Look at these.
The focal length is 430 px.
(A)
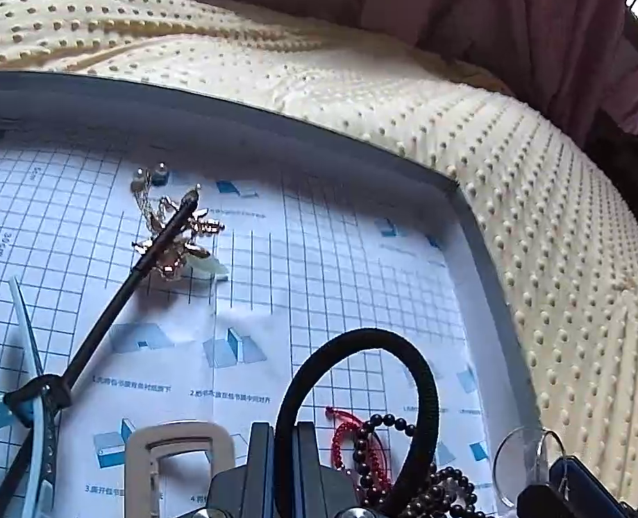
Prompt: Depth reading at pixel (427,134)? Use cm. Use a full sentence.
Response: The camera is separated from pixel (427,134) by 34.8 cm.

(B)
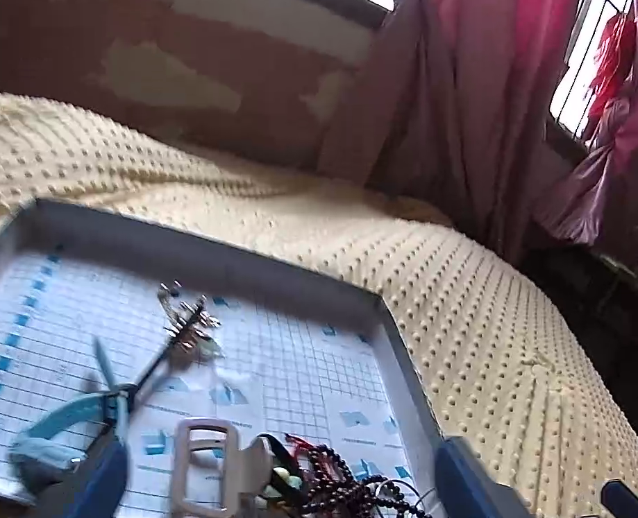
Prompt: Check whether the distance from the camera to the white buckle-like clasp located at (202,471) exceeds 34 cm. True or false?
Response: False

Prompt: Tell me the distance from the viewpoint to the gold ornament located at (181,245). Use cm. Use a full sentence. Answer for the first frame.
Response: The camera is separated from the gold ornament located at (181,245) by 18.8 cm.

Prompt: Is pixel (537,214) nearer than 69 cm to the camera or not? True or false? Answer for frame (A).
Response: True

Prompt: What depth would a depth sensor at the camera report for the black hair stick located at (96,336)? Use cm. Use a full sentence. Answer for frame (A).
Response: In camera coordinates, the black hair stick located at (96,336) has a depth of 14.4 cm.

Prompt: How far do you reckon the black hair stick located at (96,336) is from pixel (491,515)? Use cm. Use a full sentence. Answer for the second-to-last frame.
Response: As the crow flies, the black hair stick located at (96,336) to pixel (491,515) is 21.1 cm.

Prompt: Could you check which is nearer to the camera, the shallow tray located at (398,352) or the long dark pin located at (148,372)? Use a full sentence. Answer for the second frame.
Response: Of the long dark pin located at (148,372) and the shallow tray located at (398,352), the one nearer the lens is the long dark pin.

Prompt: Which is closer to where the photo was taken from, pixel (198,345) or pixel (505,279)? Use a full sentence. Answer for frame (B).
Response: Comparing pixel (198,345) and pixel (505,279), the smaller distance from the camera belongs to pixel (198,345).

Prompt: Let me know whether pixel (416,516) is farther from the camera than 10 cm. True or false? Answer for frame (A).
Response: True

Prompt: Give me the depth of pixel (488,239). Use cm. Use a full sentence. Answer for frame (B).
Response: From where the picture was taken, pixel (488,239) is about 116.0 cm away.

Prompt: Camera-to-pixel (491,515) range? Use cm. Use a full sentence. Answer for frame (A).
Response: The camera is separated from pixel (491,515) by 18.3 cm.

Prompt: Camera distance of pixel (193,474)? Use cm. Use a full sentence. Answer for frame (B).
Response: Relative to the camera, pixel (193,474) sits at a depth of 21.2 cm.

